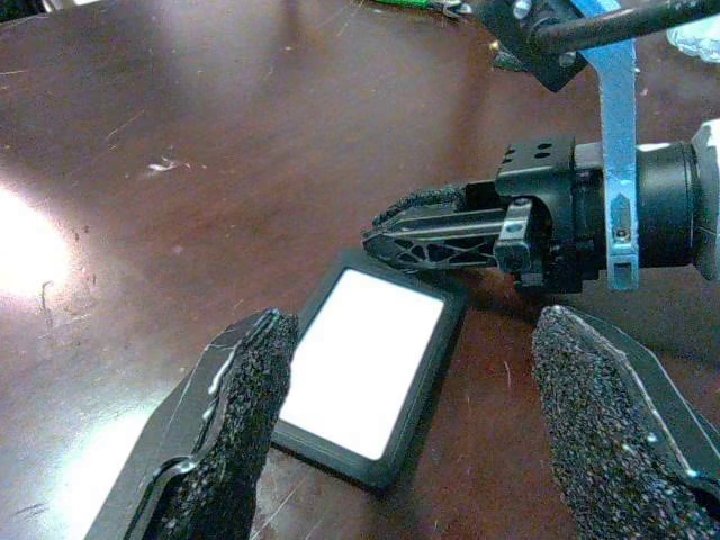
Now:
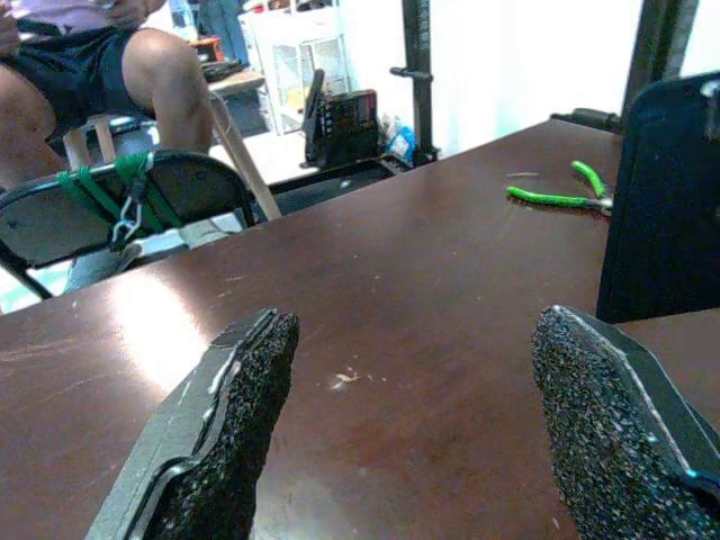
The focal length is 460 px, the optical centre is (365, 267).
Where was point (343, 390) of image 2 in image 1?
[157, 179]
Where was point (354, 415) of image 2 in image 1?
[170, 200]
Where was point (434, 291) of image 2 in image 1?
[264, 84]
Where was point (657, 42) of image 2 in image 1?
out of view
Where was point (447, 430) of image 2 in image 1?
[269, 206]
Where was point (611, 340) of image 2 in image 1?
on the gripper
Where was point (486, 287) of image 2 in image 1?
[319, 80]
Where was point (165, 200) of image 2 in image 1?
out of view
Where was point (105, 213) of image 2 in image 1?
out of view
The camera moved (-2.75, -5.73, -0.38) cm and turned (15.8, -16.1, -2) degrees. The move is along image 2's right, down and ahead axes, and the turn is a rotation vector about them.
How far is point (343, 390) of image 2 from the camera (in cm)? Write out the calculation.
Same point in image 1: (157, 179)
Lens distortion: small
With the camera's turn undone = (157, 179) rotated by (-15.8, 16.1, 2) degrees = (302, 305)
Disparity in y = 305 - 390 = -85 px
Pixels from centre = 305 - 267 = 38 px
Depth = (focal length × move down - pixels from centre × move ahead) / disparity = (460 × (-5.73) - 38 × (-0.38)) / (-85) = (-2635.8 - (-14.44)) / (-85) = -2621.36 / (-85) = 30.8 cm
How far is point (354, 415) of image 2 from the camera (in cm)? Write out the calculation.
Same point in image 1: (170, 200)
Lens distortion: small
With the camera's turn undone = (170, 200) rotated by (-15.8, 16.1, 2) degrees = (311, 325)
Disparity in y = 325 - 415 = -90 px
Pixels from centre = 325 - 267 = 58 px
Depth = (focal length × move down - pixels from centre × move ahead) / disparity = (460 × (-5.73) - 58 × (-0.38)) / (-90) = (-2635.8 - (-22.04)) / (-90) = -2613.76 / (-90) = 29.0 cm
